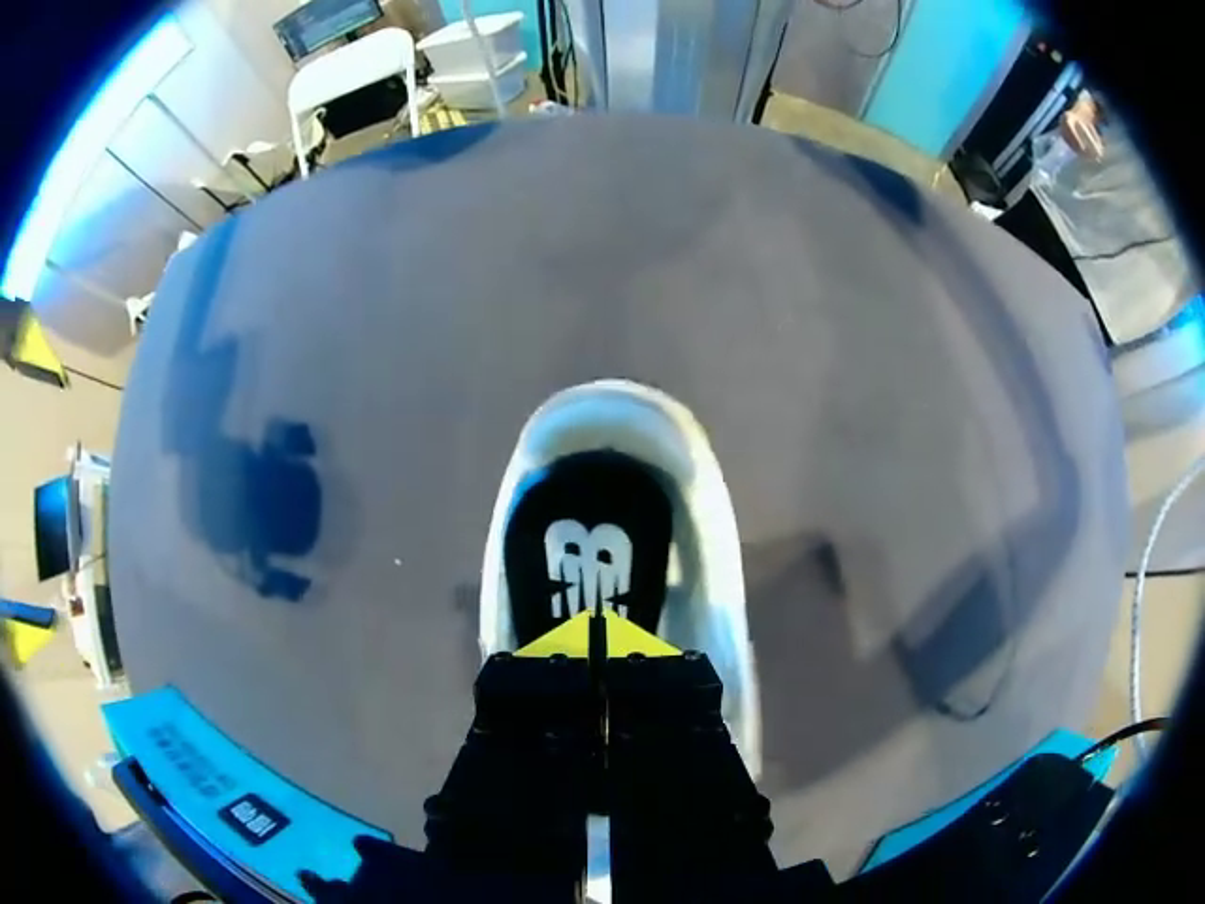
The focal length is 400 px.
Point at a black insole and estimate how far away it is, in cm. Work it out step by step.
Location: (592, 518)
Edge pixels: (506, 554), (670, 535)
Size in the image = sqrt((670 - 506)^2 + (554 - 535)^2) = 165 px
Physical size ≈ 5.4 cm
Distance from the camera = focal length * physical size / size in the image = 400 * 5.4 / 165 = 13.1 cm
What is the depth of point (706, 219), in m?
0.24
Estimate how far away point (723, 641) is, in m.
0.12
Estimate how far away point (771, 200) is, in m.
0.24
